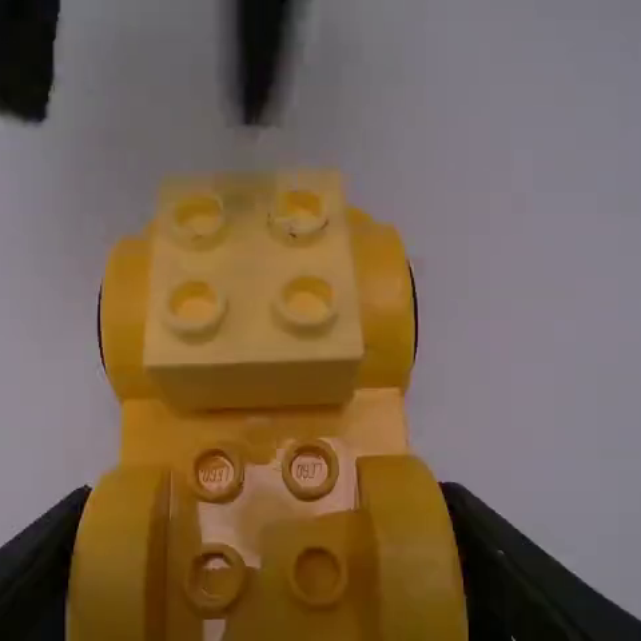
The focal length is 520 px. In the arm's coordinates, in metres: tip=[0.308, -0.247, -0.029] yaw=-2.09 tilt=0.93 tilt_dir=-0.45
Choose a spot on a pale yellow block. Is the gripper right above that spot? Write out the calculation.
Pale yellow block: pixel (223, 347)
Where the gripper would land: (269, 514)
Gap right in the picture ≈ -0.004 m
Gap up in the picture ≈ 0.019 m
Picture right, in the arm's axes = (cos(yaw), sin(yaw)) = (cos(-2.09), sin(-2.09)) = (-0.496, -0.868)
Picture up, in the arm's axes = (-sin(yaw), cos(yaw)) = (0.868, -0.496)
Move = gap right * picture right + gap up * picture up = -0.004 * (-0.496, -0.868) + 0.019 * (0.868, -0.496) = (0.018, -0.006) m
Target = tip + move = (0.308, -0.247) + (0.018, -0.006) = (0.326, -0.253) m
Length of the move = sqrt(0.018^2 + (-0.006)^2) = 0.019 m
Lined up (within 0.02 m)? 0.019 < 0.02, so yes
